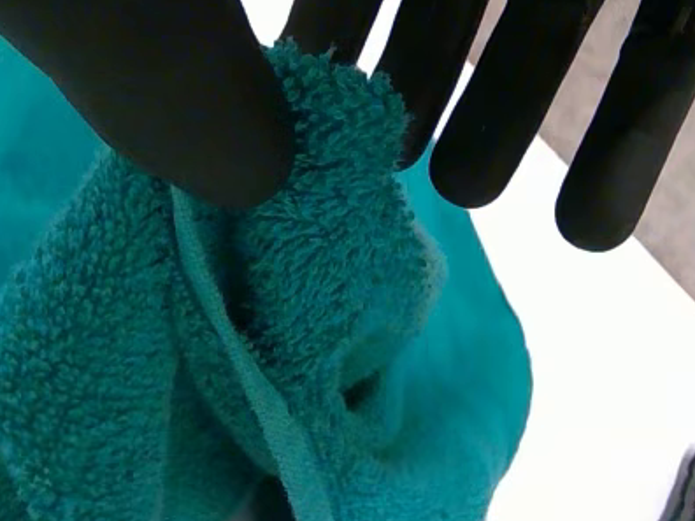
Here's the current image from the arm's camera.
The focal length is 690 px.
Find the depth of pixel (436, 4). Answer in cm. Digits only. -> 13.0
How far does the camera sit from pixel (537, 393)? Answer in cm. Digits only. -> 41.4
Quick one: pixel (336, 0) or pixel (625, 513), which is farther out from the camera? -> pixel (625, 513)
In three-dimensional space, how far apart are pixel (625, 513) and pixel (511, 518)? Answer in cm. Digits only. -> 9.2
